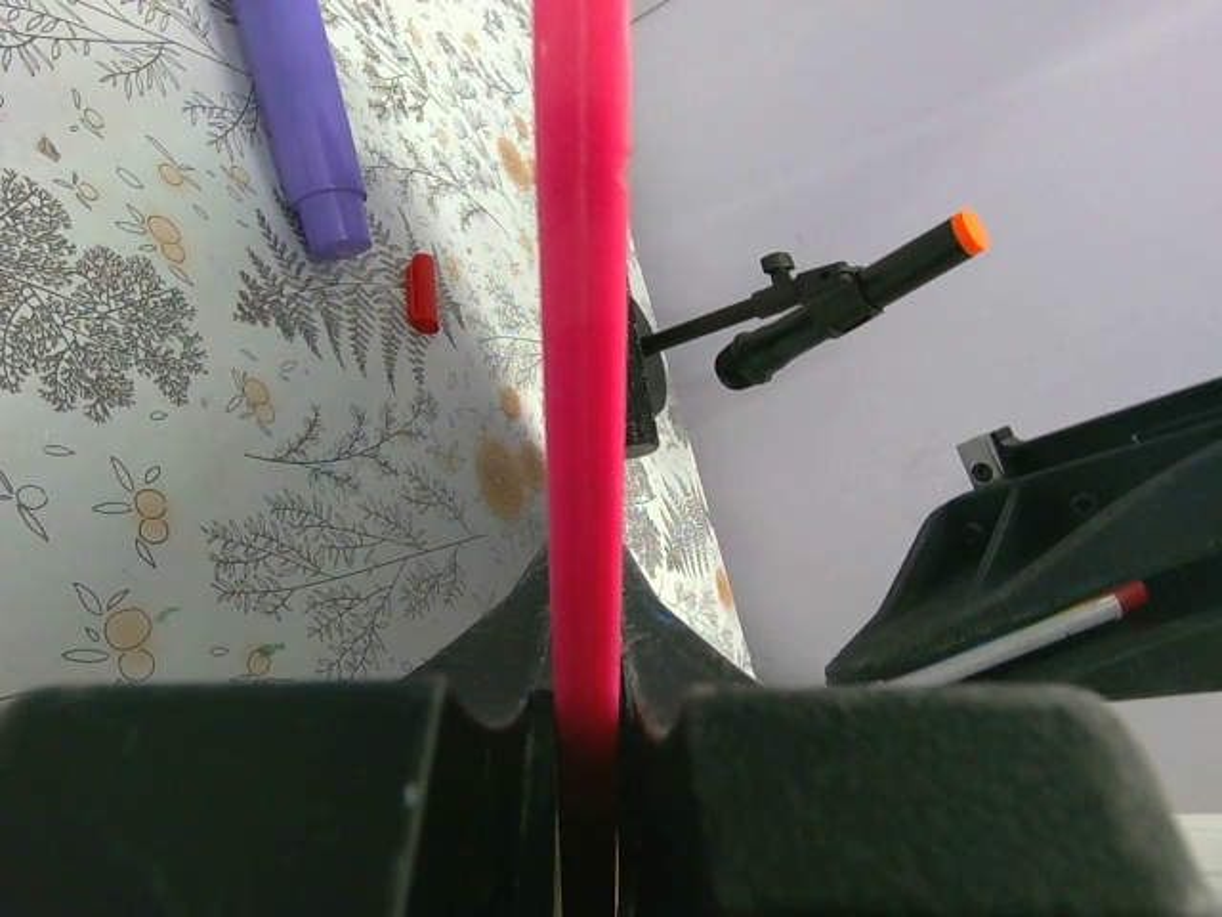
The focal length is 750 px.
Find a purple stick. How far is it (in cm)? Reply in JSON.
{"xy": [287, 46], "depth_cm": 29.2}
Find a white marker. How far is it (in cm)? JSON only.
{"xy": [1110, 606], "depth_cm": 16.6}
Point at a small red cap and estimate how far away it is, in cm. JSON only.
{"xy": [422, 272], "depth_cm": 37.0}
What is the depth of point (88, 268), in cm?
21.8
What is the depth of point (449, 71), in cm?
48.3
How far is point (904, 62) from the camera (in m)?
0.708
